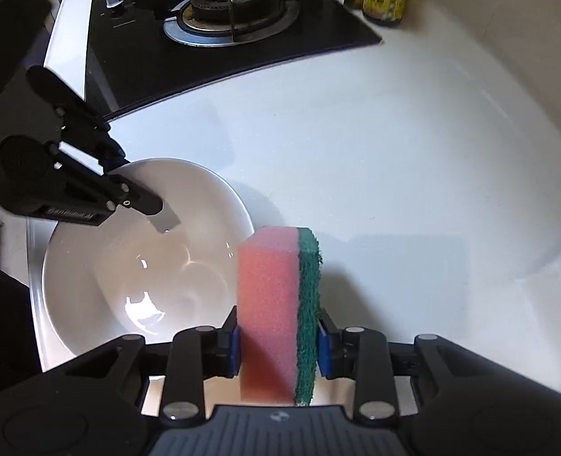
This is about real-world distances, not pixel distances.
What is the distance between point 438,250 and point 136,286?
26.6cm

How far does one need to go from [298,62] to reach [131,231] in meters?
0.28

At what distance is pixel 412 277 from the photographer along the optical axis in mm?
269

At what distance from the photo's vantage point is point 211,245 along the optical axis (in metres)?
0.26

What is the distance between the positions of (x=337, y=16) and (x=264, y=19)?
113 millimetres

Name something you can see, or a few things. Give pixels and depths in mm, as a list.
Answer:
- bowl (108, 285): 252 mm
- pink sponge (270, 294): 114 mm

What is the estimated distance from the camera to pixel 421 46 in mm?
405

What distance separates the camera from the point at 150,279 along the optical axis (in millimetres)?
263

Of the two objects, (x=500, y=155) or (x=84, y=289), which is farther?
(x=500, y=155)

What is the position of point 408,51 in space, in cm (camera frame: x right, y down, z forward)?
(17.9, -24.8, 39.9)

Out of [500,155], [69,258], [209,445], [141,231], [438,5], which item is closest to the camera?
[209,445]

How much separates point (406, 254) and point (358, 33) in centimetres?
32.4

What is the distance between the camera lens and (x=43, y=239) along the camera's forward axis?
285 millimetres

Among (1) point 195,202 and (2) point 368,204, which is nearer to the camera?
(1) point 195,202

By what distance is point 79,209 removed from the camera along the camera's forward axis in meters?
0.17

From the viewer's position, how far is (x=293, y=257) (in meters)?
0.12

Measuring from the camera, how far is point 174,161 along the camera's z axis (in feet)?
0.78

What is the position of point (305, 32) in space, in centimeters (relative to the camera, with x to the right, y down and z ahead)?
(3.5, -27.1, 40.7)
